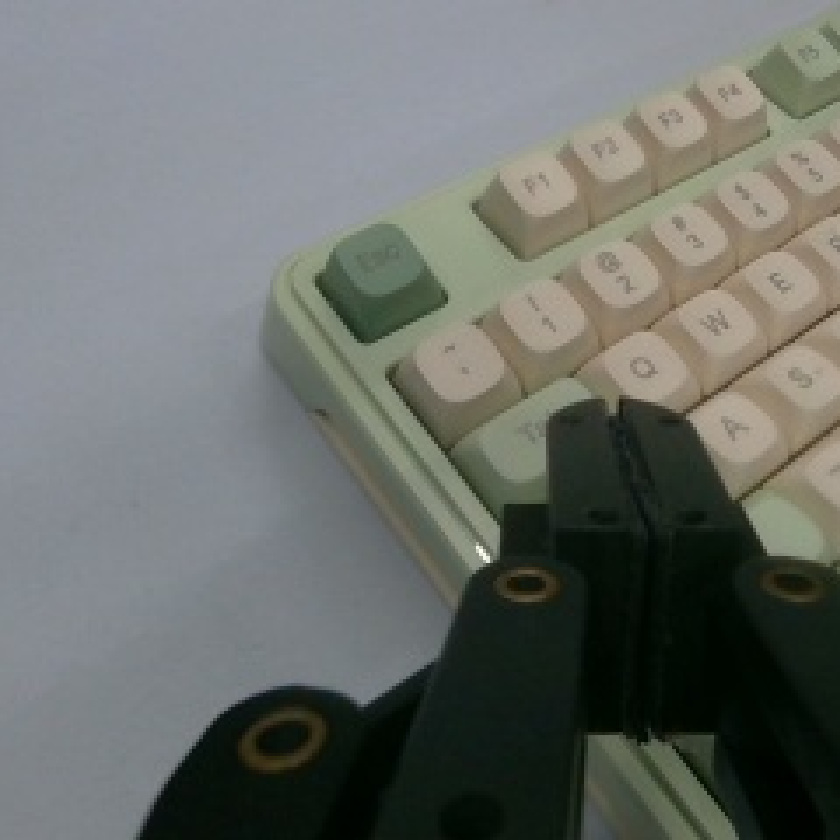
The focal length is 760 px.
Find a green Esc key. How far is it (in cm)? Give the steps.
Location: (379, 288)
Edge pixels: (346, 237), (404, 324)
Size in the image = √((404 - 346)² + (324 - 237)²) = 105 px
Physical size ≈ 2.0 cm
Distance = focal length · physical size / size in the image = 760 · 2.0 / 105 = 14.5 cm
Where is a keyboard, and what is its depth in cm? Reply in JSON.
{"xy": [817, 253], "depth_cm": 15.9}
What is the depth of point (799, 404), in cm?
13.9
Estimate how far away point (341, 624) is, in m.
0.14
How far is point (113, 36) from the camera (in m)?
0.24
